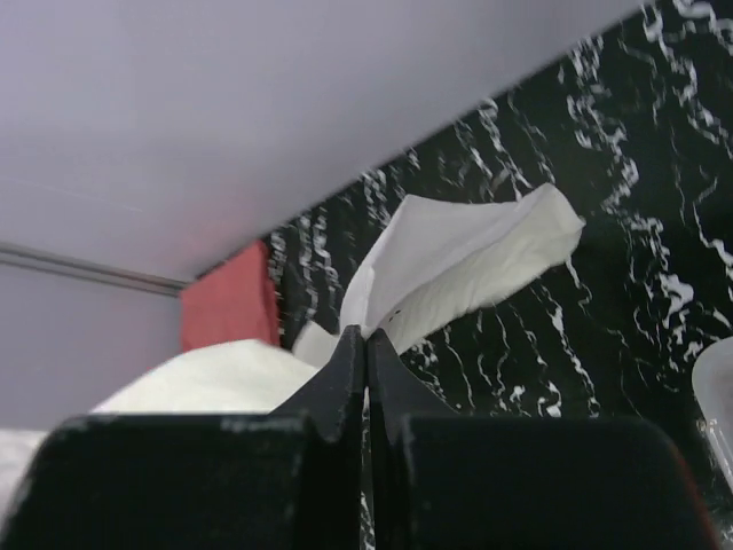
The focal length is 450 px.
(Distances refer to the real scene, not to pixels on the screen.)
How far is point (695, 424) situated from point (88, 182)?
82.7 centimetres

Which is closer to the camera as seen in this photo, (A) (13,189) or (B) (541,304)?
(B) (541,304)

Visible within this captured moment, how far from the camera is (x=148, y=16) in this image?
1.490ft

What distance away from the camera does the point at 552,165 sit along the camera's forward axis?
58.4cm

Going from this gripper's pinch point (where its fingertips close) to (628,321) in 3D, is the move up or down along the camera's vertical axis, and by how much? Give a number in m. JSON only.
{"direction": "down", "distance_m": 0.027}

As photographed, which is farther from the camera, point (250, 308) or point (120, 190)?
point (250, 308)

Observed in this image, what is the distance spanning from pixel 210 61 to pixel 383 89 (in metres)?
0.224

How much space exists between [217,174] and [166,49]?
231 mm

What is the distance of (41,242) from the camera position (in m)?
0.775

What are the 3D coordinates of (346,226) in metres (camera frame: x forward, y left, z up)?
(0.779, 0.043, 0.093)

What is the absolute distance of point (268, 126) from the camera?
2.074 feet

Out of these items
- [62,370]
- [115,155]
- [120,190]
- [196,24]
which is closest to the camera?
[196,24]

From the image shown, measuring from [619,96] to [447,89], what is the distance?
0.724 feet

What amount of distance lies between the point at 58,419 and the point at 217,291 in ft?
1.132

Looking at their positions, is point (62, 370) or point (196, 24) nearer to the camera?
point (196, 24)

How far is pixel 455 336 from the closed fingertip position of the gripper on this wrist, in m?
0.485

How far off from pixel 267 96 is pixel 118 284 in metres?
0.569

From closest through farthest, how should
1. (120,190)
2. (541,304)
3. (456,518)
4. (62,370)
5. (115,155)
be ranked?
(456,518) < (541,304) < (115,155) < (120,190) < (62,370)

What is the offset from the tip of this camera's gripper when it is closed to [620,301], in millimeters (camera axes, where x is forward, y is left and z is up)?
(356, -284, -6)

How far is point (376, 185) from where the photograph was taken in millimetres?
759

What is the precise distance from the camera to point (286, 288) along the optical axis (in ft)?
2.738

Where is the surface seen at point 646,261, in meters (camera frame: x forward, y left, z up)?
(0.498, -0.308, 0.020)

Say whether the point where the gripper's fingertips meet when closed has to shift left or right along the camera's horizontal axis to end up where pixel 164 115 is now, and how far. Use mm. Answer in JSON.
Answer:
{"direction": "left", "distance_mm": 266}

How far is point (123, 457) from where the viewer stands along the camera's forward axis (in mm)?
32

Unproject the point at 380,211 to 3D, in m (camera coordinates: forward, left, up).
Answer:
(0.741, -0.016, 0.113)

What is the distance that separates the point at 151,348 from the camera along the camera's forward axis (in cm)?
93.6

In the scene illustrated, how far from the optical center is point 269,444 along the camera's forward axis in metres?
0.033
